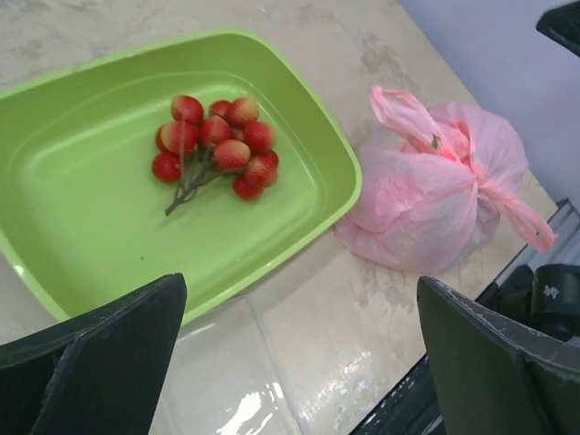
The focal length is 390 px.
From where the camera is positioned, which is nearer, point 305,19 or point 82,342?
point 82,342

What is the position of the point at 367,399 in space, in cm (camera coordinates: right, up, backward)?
(9.4, -21.8, -45.9)

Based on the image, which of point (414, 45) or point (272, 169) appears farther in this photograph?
point (414, 45)

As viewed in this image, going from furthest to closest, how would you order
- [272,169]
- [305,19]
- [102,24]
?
[305,19] → [102,24] → [272,169]

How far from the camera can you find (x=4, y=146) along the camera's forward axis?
0.40 meters

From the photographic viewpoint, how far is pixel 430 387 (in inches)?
18.99

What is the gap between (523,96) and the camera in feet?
2.18

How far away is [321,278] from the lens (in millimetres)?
496

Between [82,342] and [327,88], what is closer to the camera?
[82,342]

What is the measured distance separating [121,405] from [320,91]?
0.56m

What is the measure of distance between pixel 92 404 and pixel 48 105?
41.6 cm

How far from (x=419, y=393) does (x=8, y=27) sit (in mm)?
673

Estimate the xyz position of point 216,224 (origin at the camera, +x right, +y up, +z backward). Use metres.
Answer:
(-0.088, -0.008, -0.478)

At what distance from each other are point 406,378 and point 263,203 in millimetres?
289

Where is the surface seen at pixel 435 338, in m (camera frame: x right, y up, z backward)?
(0.047, -0.039, -0.122)

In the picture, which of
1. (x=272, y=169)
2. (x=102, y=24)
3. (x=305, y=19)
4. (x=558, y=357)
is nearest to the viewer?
(x=558, y=357)

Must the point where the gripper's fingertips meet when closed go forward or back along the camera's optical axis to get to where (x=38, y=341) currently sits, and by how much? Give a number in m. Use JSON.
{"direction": "back", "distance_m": 0.060}

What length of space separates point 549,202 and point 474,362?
73.0cm

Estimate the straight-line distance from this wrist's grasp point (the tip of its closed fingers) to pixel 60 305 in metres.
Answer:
0.28

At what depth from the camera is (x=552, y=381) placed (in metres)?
0.06

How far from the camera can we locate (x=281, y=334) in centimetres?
45.6

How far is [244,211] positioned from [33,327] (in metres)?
0.24

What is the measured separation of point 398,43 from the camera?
701mm

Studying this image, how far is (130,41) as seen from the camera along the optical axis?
53.7 cm

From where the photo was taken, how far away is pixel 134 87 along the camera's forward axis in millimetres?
474

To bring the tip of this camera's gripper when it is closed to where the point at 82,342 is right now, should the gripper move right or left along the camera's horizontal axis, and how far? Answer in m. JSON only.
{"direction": "left", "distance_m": 0.049}

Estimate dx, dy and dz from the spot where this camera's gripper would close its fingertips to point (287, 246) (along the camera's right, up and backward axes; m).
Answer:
(-0.006, -0.007, -0.299)
